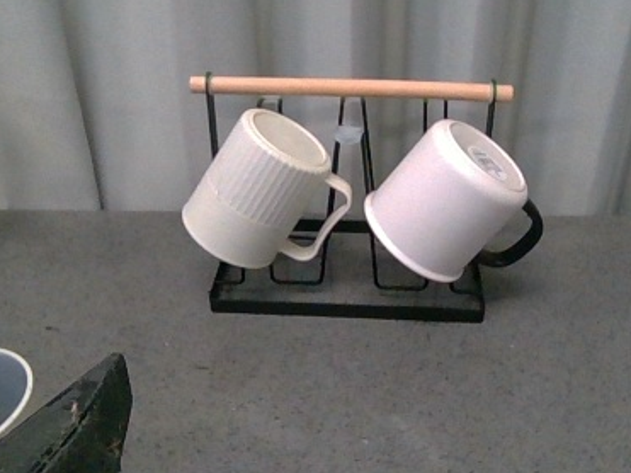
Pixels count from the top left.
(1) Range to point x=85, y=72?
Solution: Around 0.653 m.
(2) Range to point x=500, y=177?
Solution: Around 0.465 m.
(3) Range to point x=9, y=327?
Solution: Around 0.558 m.
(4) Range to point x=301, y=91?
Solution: Around 0.533 m.
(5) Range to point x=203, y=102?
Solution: Around 0.566 m.
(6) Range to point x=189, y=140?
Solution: Around 0.666 m.
